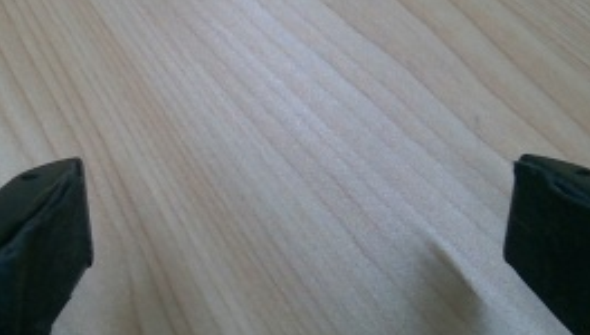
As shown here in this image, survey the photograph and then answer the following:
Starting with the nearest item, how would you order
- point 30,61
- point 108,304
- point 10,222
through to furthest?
point 10,222
point 108,304
point 30,61

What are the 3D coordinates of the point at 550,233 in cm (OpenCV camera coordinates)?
(4.1, 1.1, 8.2)

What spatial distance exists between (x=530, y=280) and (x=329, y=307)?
0.04m

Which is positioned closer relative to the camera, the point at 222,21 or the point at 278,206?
the point at 278,206

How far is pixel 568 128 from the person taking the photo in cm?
13.4

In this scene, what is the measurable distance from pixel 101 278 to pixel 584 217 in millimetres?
94

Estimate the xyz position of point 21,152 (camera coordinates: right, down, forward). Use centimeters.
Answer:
(-7.1, -0.4, 12.0)

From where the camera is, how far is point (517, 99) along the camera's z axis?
0.14 meters

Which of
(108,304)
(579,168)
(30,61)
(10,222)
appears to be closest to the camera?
(10,222)

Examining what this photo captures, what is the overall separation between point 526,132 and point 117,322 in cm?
11.2

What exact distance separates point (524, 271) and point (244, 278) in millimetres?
56

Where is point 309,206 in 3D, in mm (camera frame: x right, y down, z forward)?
(3, 9, 120)

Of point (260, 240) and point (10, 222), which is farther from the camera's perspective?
point (260, 240)

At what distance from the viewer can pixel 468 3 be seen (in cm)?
15.1

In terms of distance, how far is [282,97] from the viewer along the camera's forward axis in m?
0.13

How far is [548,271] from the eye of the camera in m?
0.08

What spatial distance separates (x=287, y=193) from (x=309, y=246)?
0.047ft

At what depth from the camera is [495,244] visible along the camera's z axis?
0.12 meters

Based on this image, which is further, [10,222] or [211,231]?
[211,231]

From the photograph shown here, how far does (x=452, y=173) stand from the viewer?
12.6cm

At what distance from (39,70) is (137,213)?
2.10 inches

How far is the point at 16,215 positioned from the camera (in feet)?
0.21

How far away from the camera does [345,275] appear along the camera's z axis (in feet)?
0.37
